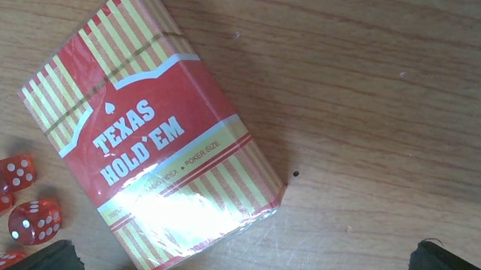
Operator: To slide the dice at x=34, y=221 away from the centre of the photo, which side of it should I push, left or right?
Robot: right
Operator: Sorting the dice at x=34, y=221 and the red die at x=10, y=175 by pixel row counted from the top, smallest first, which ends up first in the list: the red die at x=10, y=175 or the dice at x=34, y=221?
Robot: the red die
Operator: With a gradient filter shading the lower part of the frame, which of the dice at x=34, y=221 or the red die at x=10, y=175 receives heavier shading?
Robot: the dice
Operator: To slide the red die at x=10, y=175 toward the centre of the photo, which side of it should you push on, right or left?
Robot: left
